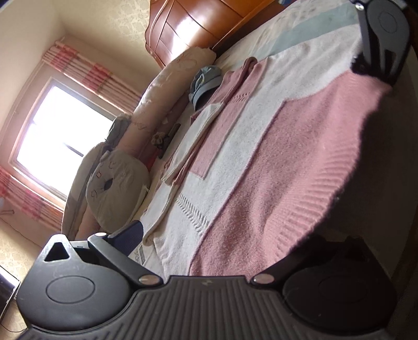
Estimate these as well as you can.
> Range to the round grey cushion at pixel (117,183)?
Approx. 69 centimetres.
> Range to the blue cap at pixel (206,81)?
Approx. 65 centimetres.
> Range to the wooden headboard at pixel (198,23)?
Approx. 88 centimetres.
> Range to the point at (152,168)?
Approx. 81 centimetres.
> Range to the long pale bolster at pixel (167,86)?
Approx. 89 centimetres.
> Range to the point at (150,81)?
Approx. 240 centimetres.
